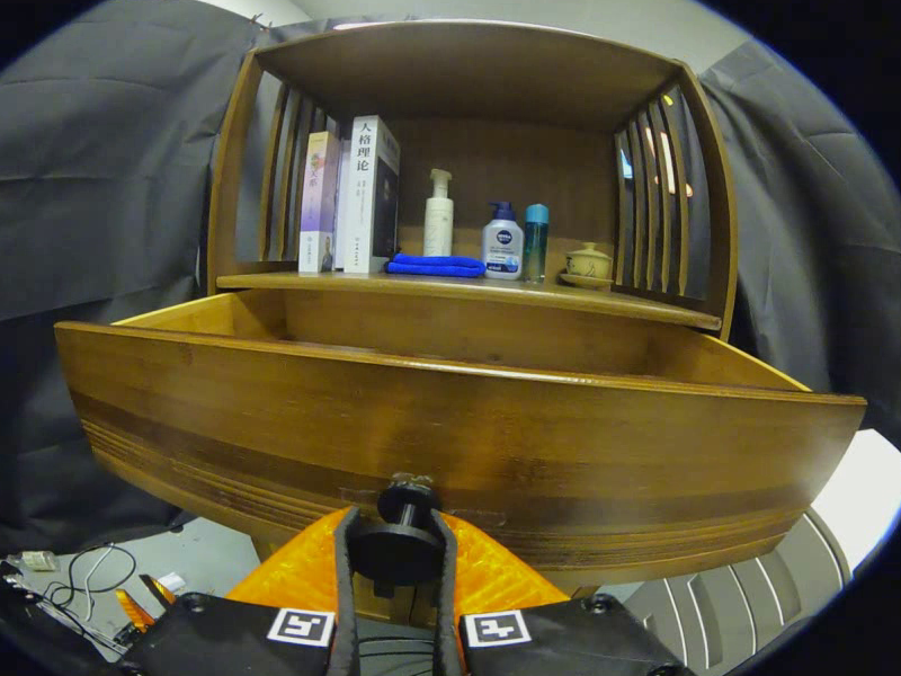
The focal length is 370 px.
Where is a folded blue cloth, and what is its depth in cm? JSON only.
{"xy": [436, 266], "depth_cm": 47.6}
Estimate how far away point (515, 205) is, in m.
0.566
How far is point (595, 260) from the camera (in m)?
0.481
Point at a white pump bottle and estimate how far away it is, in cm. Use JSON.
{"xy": [439, 214], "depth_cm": 50.4}
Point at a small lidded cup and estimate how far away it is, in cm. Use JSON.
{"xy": [587, 265], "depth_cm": 48.9}
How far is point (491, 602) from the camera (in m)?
0.077
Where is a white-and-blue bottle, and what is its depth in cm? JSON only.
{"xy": [502, 242], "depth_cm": 49.5}
